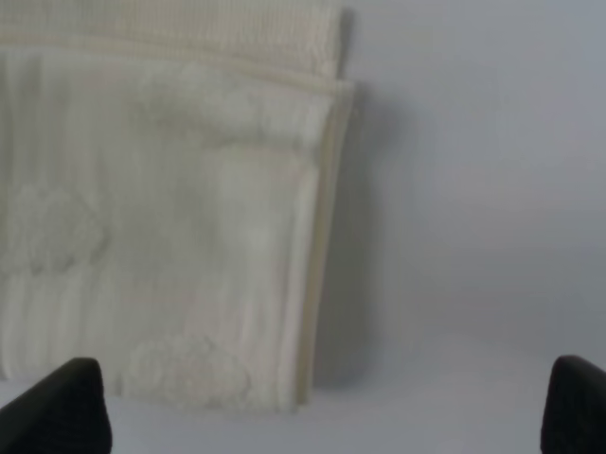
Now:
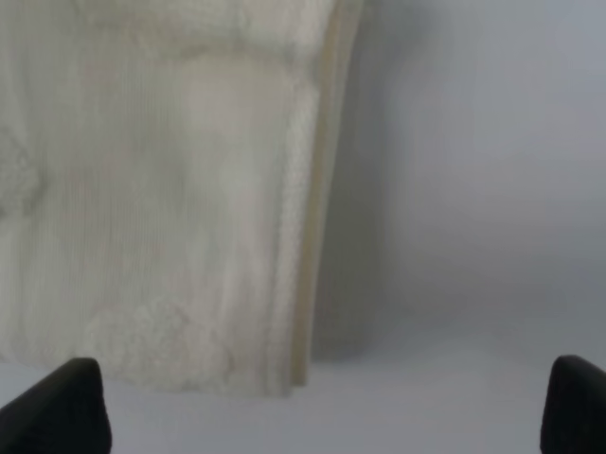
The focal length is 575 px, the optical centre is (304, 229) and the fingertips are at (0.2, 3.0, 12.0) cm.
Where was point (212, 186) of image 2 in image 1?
[235, 241]
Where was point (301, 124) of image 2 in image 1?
[305, 193]
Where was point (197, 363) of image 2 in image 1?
[220, 382]
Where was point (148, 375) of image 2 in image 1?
[180, 393]
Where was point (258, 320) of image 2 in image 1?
[271, 346]
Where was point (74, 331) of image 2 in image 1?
[122, 356]
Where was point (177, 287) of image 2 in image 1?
[206, 319]
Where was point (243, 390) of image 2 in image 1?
[258, 405]
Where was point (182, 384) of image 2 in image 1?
[207, 401]
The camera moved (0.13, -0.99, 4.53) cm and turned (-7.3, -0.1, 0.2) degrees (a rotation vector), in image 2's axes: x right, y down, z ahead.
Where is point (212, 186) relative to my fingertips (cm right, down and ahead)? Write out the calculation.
In image 1: (235, 241)
Lens distortion: small
With the camera's turn undone = (235, 241) rotated by (7.3, 0.1, -0.2) degrees = (236, 168)
Parallax in x = 236 - 212 = 24 px
Pixels from centre = 236 - 304 = -68 px
Depth = (focal length * move right - pixels from centre * move ahead) / parallax = (575 * 0.13 - (-68) * 4.53) / 24 = (74.75 - (-308.04)) / 24 = 382.79 / 24 = 15.9 cm
Right of the camera = (x - centre x) * depth / focal length = (212 - 304) * 15.9 / 575 = -2.5 cm
Down from the camera = (y - centre y) * depth / focal length = (186 - 229) * 15.9 / 575 = -1.2 cm
From the fingertips = (right, down, depth) - fingertips = (-2.5, -1.2, 15.9) - (0.2, 3.0, 12.0) = (-2.7, -4.2, 3.9) cm
Between the fingers? no
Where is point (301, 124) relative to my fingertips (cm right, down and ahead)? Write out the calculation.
In image 1: (305, 193)
Lens distortion: small
With the camera's turn undone = (305, 193) rotated by (7.3, 0.1, -0.2) degrees = (306, 118)
Parallax in y = 118 - 124 = -6 px, too small to triangulate
Depth ~ 14.1 cm
Right of the camera = (x - centre x) * depth / focal length = (301 - 304) * 14.1 / 575 = -0.1 cm
Down from the camera = (y - centre y) * depth / focal length = (124 - 229) * 14.1 / 575 = -2.6 cm
From the fingertips = (right, down, depth) - fingertips = (-0.1, -2.6, 14.1) - (0.2, 3.0, 12.0) = (-0.3, -5.6, 2.1) cm
Between the fingers? no
